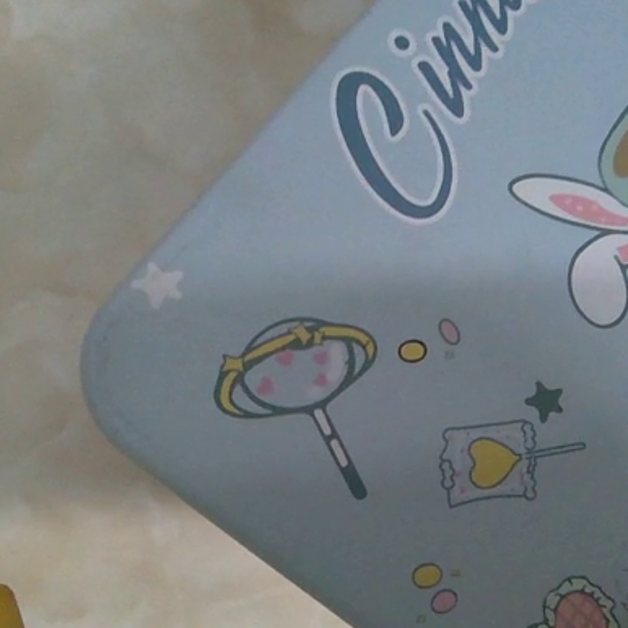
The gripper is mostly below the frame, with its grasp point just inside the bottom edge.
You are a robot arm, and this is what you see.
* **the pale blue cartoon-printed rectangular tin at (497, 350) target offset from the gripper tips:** Right by 0.02 m, up by 0.04 m, forward by 0.01 m
